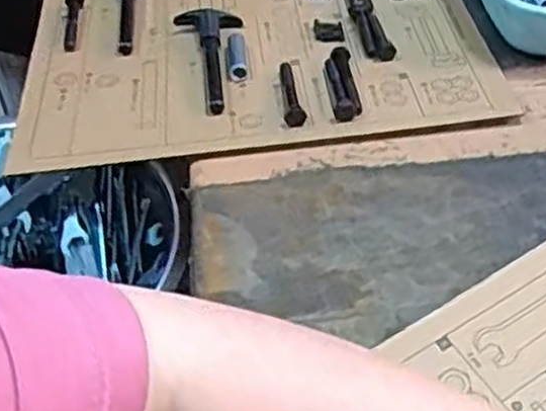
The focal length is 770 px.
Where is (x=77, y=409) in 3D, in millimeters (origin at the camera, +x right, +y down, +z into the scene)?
(-54, 57, 227)

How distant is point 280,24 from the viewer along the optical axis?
681 millimetres

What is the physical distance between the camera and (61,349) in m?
0.23

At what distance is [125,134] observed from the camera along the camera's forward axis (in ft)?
1.93

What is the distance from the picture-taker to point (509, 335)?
0.42 meters

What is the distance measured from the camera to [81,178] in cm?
74.2

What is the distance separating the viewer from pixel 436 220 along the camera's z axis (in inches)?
20.14

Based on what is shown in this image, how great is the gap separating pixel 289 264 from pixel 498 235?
0.14 meters

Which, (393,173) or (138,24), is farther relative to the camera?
(138,24)

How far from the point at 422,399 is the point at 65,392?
4.75 inches

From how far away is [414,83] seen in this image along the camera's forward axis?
0.61 meters

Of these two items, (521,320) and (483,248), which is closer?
(521,320)

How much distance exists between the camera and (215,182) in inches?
21.77

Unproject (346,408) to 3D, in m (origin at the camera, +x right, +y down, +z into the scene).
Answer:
(0.025, 0.067, 0.257)

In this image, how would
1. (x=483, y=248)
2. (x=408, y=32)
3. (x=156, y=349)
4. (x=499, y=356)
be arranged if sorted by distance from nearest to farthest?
1. (x=156, y=349)
2. (x=499, y=356)
3. (x=483, y=248)
4. (x=408, y=32)

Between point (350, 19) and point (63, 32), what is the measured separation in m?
0.25

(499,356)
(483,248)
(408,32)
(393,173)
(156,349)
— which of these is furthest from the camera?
(408,32)

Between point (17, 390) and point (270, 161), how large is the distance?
0.36 m

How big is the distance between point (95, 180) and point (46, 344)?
0.53 meters

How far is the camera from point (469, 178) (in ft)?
1.76

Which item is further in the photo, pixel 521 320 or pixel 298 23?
pixel 298 23

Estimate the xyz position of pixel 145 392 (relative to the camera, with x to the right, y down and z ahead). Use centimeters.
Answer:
(-3.8, 5.6, 24.3)

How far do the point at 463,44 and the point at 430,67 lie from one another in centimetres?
4.9
